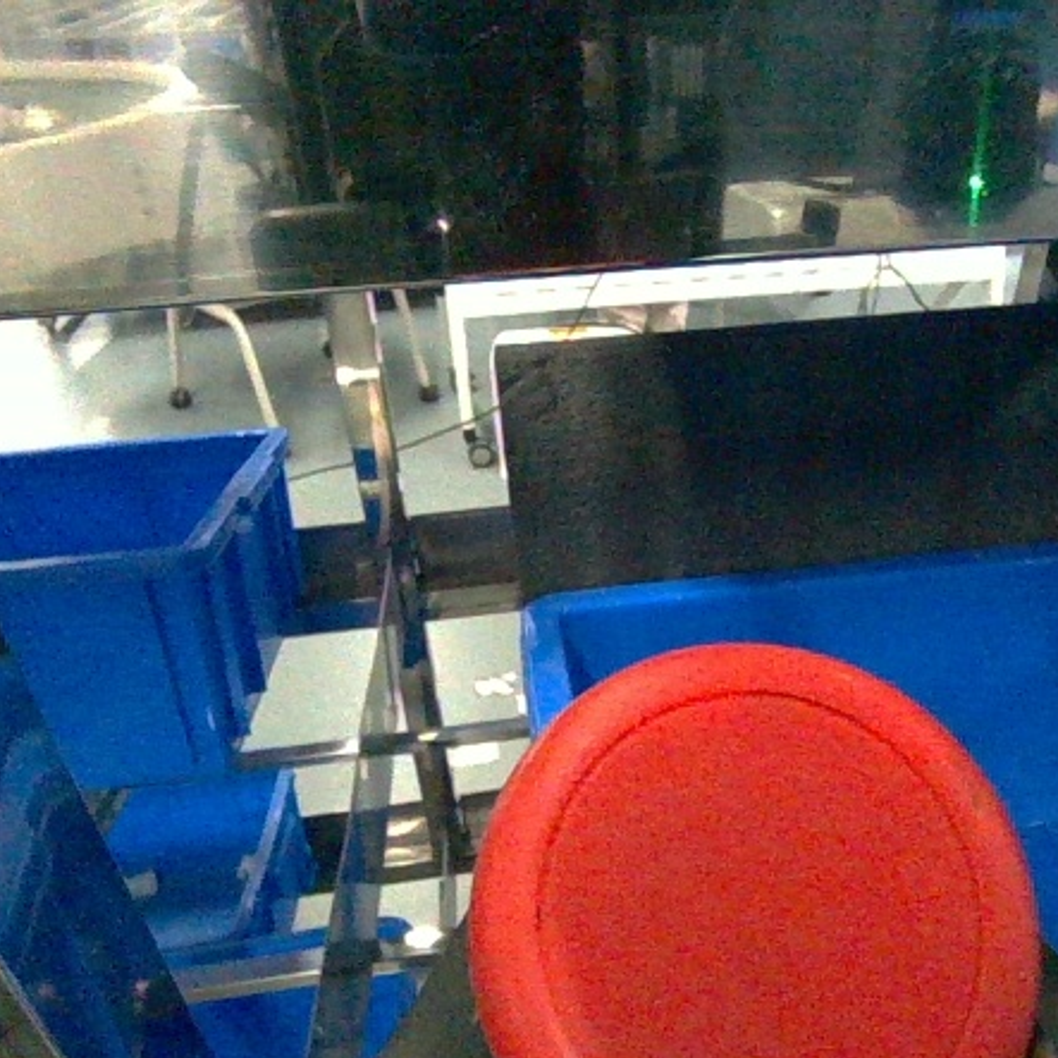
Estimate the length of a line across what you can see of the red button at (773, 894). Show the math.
True span ≈ 3.9 cm
Edge pixels: (474, 894), (1032, 894)
Span in the image = 1032 - 474 = 558 px
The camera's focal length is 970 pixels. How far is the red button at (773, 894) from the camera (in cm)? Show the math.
Distance = focal length * true span / span in the image = 970 * 3.9 / 558 = 6.8 cm
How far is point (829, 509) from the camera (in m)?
0.442
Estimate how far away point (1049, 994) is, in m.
0.069
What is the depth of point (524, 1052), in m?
0.062
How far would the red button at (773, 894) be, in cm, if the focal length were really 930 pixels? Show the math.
Distance = focal length * true span / span in the image = 930 * 3.9 / 558 = 6.5 cm
